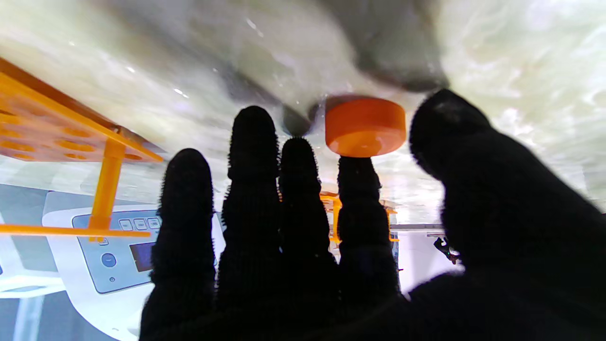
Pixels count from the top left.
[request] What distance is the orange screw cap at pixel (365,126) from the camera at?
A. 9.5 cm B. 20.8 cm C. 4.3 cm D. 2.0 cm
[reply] A
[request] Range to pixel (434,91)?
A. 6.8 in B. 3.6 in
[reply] B
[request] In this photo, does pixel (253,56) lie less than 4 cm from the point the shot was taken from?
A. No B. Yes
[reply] A
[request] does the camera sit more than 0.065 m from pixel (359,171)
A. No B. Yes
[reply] B
